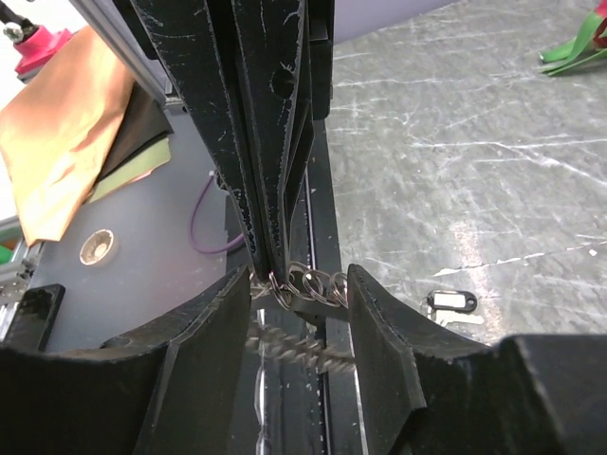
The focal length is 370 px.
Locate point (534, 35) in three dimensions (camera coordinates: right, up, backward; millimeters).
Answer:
(334, 284, -550)

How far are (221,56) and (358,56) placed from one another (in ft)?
2.020

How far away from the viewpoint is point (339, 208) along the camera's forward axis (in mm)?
500

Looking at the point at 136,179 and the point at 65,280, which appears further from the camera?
the point at 136,179

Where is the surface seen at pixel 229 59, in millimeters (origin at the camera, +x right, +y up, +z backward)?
(-26, 53, -118)

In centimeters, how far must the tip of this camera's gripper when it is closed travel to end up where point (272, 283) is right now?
1.5

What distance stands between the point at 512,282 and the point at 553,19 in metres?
0.438

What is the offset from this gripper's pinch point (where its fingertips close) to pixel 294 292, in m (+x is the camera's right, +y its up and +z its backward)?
(-0.002, -0.010, -0.012)

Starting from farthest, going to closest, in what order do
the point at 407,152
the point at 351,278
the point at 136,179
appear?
1. the point at 136,179
2. the point at 407,152
3. the point at 351,278

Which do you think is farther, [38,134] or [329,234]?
[38,134]

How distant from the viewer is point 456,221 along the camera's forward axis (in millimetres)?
433

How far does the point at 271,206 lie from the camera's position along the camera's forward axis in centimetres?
14.0

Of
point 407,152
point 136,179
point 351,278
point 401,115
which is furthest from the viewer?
point 136,179

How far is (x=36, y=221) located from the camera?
633 mm

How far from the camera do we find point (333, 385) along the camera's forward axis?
1.259 ft

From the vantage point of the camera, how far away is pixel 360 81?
629 millimetres

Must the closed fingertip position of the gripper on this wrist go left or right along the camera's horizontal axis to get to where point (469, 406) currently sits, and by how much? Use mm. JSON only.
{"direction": "right", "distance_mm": 23}

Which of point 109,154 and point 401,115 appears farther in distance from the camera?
point 109,154

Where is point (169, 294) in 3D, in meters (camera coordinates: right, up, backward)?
(-0.195, -0.095, -0.513)

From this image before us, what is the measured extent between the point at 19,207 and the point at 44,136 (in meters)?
0.182

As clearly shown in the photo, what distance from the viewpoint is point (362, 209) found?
1.596 feet

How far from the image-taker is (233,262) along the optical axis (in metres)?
0.504

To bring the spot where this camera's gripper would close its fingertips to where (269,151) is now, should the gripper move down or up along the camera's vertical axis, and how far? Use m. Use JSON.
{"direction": "up", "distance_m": 0.045}

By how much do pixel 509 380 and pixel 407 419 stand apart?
0.033 metres

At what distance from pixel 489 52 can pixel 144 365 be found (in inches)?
25.63

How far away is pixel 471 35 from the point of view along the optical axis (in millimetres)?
594

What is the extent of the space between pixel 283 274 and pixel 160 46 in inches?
3.61
